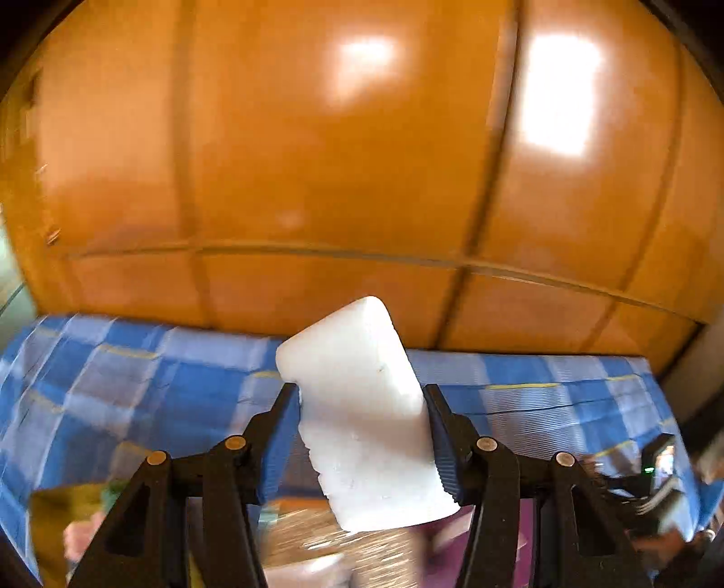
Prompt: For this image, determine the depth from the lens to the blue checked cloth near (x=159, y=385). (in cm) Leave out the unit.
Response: 32.2

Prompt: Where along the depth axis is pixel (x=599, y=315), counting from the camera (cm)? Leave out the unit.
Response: 42.2

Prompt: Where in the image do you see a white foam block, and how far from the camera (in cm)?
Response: (x=362, y=407), 10.4 centimetres

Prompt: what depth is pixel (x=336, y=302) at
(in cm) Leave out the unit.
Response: 40.1

